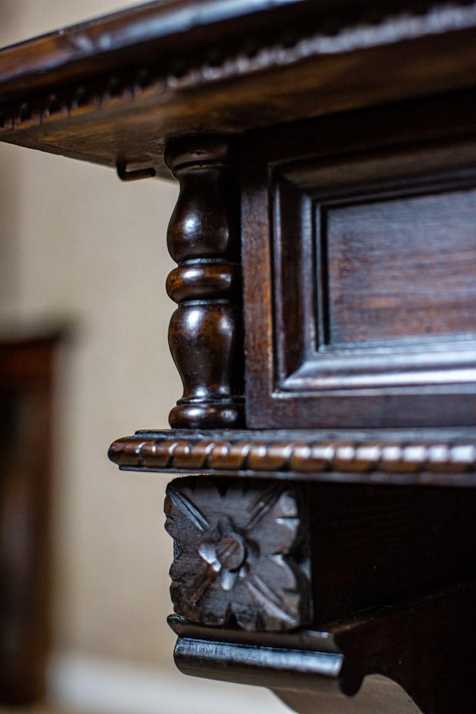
need width of the floral carved medallion It's about 8 cm across.
